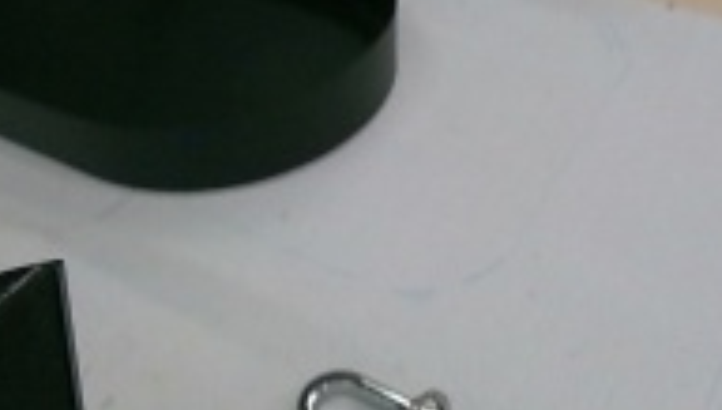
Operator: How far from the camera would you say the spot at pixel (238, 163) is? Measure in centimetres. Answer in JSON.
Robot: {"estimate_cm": 28.8}
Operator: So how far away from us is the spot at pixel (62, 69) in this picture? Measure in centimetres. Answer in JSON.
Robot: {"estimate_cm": 35.7}
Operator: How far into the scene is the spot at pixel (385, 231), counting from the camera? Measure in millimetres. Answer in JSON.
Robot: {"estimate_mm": 276}
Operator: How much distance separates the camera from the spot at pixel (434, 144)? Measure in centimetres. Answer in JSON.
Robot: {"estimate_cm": 30.6}
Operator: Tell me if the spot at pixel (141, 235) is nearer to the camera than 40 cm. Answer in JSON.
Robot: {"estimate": true}
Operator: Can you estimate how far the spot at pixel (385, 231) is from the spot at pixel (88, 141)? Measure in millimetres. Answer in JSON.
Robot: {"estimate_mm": 110}
